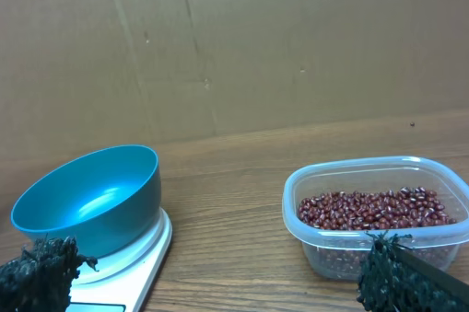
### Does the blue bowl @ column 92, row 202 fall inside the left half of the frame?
yes

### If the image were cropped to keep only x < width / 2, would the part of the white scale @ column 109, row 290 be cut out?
no

